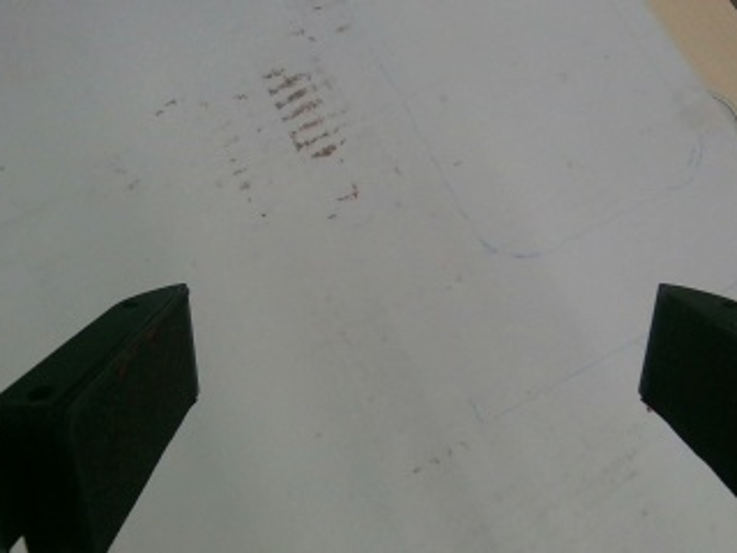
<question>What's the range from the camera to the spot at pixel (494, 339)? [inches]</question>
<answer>About 11.6 in from the camera.</answer>
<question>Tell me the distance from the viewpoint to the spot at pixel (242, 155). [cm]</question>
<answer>The depth is 31.5 cm.</answer>
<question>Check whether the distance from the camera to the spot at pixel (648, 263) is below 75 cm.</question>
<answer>Yes</answer>
